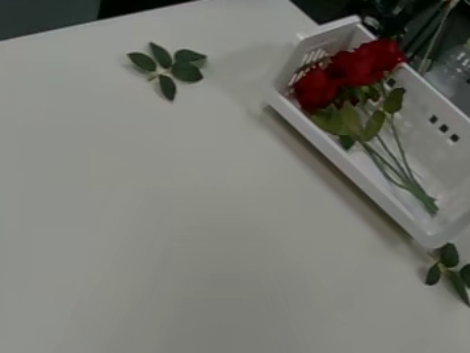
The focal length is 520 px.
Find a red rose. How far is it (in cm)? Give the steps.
Position in the image: (314, 89)
Edge pixels: (301, 77), (328, 104)
Apparent size = sqrt((328 - 301)^2 + (104 - 77)^2) = 38 px
Real size: about 6.1 cm
Distance = focal length * real size / apparent size = 520 * 6.1 / 38 = 83.5 cm
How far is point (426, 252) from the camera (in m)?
0.770
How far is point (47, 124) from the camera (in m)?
0.579
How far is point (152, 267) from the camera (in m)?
0.522
